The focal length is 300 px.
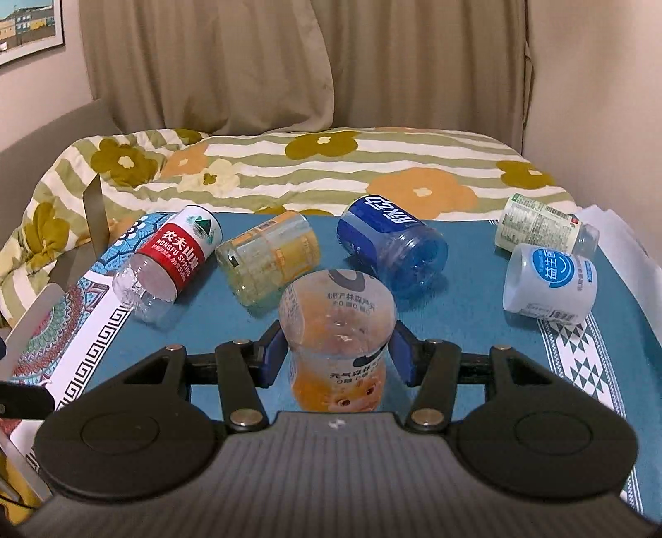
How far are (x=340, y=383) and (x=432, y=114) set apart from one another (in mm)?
1413

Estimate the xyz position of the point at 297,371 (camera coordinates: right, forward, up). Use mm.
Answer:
(-16, 124, -49)

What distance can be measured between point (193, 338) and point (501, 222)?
0.304 metres

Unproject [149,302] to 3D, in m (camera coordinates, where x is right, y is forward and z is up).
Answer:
(-0.168, 0.240, -0.044)

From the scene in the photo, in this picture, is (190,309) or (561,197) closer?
(190,309)

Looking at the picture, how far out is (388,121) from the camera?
4.296ft

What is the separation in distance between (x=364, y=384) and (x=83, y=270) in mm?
825

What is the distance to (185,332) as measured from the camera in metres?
0.243

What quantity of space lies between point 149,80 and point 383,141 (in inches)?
48.17

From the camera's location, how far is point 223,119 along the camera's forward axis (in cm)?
141.0

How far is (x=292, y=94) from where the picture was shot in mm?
1205

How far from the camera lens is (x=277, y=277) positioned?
0.251m

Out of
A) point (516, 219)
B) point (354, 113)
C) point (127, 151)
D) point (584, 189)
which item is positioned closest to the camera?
point (516, 219)

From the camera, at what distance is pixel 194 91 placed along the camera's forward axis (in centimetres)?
125.4

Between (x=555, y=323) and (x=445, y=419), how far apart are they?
236 mm

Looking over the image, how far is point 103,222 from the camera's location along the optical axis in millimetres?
701

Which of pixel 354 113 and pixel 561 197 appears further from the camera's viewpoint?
pixel 354 113

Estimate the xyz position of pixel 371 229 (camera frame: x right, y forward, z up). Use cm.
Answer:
(2.9, 25.1, 2.0)

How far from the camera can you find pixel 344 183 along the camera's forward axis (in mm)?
832

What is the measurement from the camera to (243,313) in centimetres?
25.9

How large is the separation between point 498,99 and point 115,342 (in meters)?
1.560

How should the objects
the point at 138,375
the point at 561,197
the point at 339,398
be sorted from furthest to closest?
the point at 561,197, the point at 339,398, the point at 138,375

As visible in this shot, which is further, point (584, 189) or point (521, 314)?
point (584, 189)
